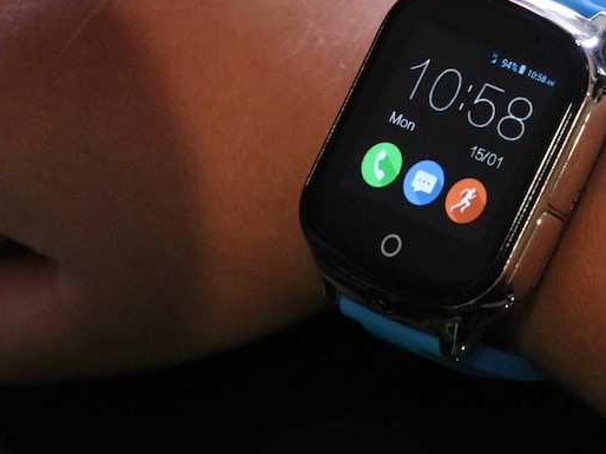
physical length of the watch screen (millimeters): 43
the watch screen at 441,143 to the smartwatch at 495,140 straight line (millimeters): 8
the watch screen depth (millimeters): 194
